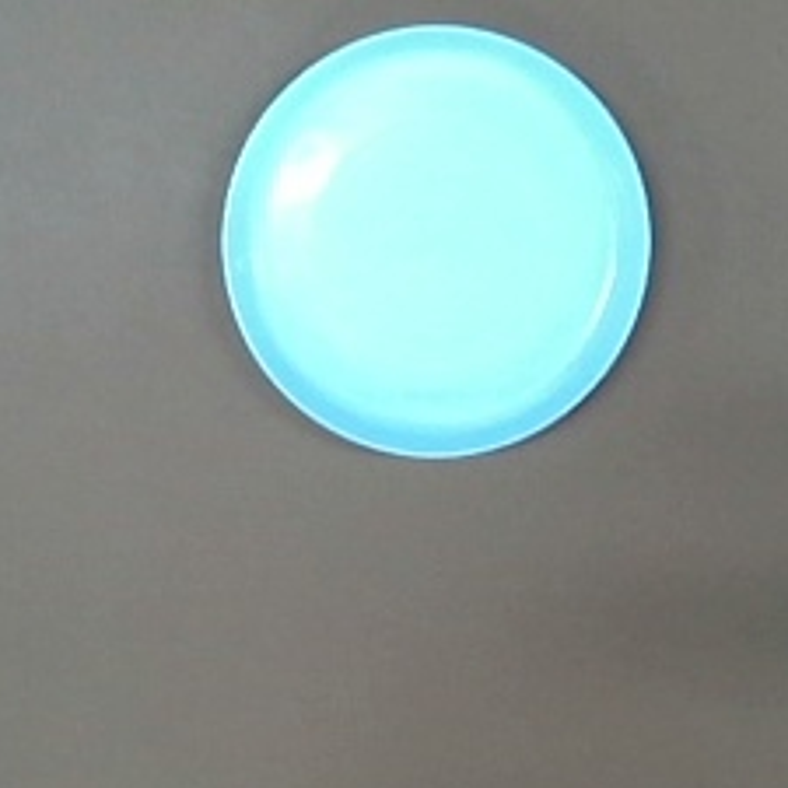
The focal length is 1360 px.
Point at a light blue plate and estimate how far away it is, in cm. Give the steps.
Location: (439, 236)
Edge pixels: (284, 393), (586, 90)
Size in pixels = √((586 - 284)² + (393 - 90)²) = 428 px
Real size ≈ 18.6 cm
Distance = focal length · real size / size in pixels = 1360 · 18.6 / 428 = 59.1 cm
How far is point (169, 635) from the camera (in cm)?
63.7
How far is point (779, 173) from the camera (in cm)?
60.1
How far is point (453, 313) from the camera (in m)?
0.60
